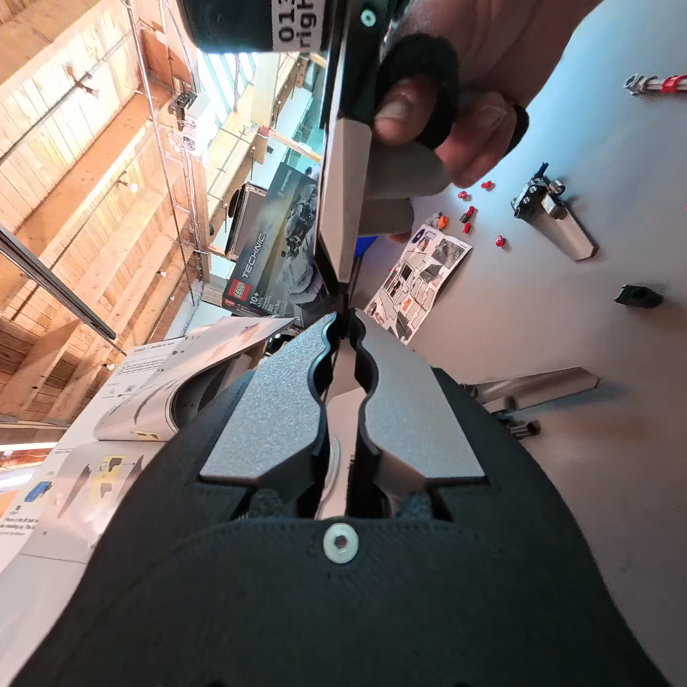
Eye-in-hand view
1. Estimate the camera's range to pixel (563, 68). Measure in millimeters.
about 253 millimeters
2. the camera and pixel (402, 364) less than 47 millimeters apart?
nope
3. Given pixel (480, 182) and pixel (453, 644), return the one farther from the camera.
pixel (480, 182)
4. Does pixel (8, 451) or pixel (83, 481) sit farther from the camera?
pixel (8, 451)
